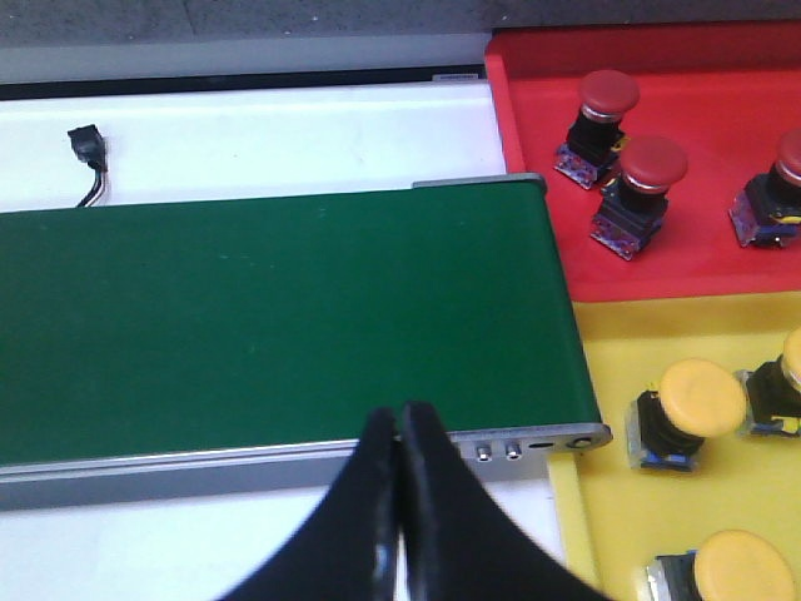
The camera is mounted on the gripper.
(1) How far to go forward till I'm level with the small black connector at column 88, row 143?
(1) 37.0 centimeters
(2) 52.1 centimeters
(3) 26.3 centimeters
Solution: 1
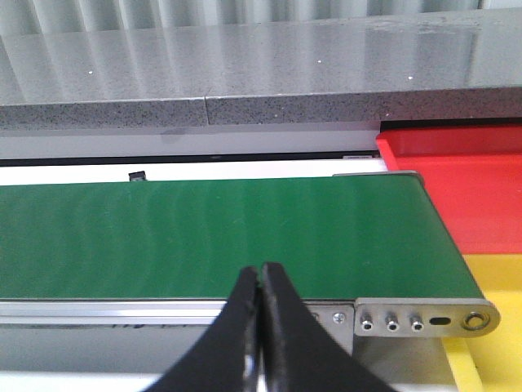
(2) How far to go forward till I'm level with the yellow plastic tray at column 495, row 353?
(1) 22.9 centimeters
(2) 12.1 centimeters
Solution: 2
